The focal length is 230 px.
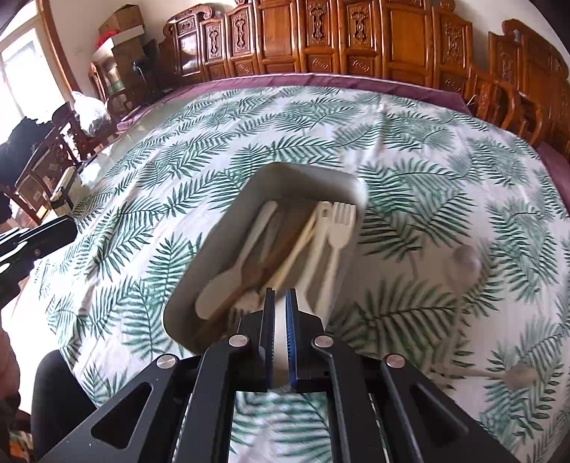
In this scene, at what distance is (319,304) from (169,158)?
1.362 feet

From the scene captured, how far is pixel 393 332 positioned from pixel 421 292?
0.051m

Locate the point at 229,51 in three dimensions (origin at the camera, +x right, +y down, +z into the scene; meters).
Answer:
(-0.339, -1.153, 1.102)

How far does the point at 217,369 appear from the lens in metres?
0.062

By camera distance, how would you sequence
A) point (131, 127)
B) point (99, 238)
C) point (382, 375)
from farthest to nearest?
1. point (131, 127)
2. point (99, 238)
3. point (382, 375)

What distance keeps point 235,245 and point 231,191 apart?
11.0cm

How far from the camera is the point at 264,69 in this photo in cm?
112.4

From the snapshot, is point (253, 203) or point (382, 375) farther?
point (253, 203)

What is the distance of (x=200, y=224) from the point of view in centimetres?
28.7

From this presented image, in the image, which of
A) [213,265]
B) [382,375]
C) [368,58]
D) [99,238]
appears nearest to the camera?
[382,375]

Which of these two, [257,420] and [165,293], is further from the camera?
[165,293]

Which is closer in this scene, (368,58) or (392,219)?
(392,219)

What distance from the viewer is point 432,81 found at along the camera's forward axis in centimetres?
78.1

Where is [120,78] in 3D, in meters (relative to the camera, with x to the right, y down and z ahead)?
(-1.240, -1.190, 1.125)

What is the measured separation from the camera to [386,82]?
2.751 ft

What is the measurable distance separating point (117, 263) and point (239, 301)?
217 mm

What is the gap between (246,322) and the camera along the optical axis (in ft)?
0.307

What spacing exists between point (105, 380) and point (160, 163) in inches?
16.15

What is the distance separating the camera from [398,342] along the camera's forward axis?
0.168 m

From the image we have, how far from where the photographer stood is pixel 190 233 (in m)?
0.280

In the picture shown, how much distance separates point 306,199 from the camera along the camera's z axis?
0.885ft

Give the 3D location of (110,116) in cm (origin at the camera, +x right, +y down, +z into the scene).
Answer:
(-128.5, -87.2, 118.1)

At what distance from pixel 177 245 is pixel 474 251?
368 mm
